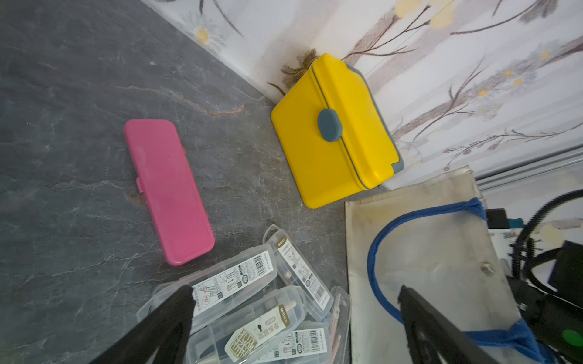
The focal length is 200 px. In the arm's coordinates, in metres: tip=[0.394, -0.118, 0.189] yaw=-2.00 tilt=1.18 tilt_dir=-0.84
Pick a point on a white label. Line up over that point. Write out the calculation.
White label: pixel (215, 288)
Going straight down, the gripper lands at: (177, 304)
Gap right in the image ≈ 0.019 m
Gap up in the image ≈ 0.011 m
Image right, in the arm's axes = (cos(yaw), sin(yaw)) = (cos(-2.00), sin(-2.00)) = (-0.416, -0.909)
Image up, in the arm's axes = (-sin(yaw), cos(yaw)) = (0.909, -0.416)
Move = gap right × image right + gap up × image up = 0.019 × (-0.416, -0.909) + 0.011 × (0.909, -0.416) = (0.002, -0.022) m
New position = tip + move = (0.394, -0.118) + (0.002, -0.022) = (0.396, -0.140) m
Length of the move = √(0.002² + (-0.022)²) = 0.022 m
Lined up before moving (within 0.02 m)? 0.022 ≥ 0.02, so no
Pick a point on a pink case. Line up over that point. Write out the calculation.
Pink case: pixel (165, 181)
Going straight down, the gripper lands at: (177, 304)
Gap right in the image ≈ -0.047 m
Gap up in the image ≈ 0.107 m
Image right, in the arm's axes = (cos(yaw), sin(yaw)) = (cos(-2.00), sin(-2.00)) = (-0.416, -0.909)
Image up, in the arm's axes = (-sin(yaw), cos(yaw)) = (0.909, -0.416)
Move = gap right × image right + gap up × image up = -0.047 × (-0.416, -0.909) + 0.107 × (0.909, -0.416) = (0.117, -0.002) m
New position = tip + move = (0.394, -0.118) + (0.117, -0.002) = (0.511, -0.120) m
Length of the move = √(0.117² + (-0.002)²) = 0.117 m
Lined up before moving (within 0.02 m)? 0.117 ≥ 0.02, so no
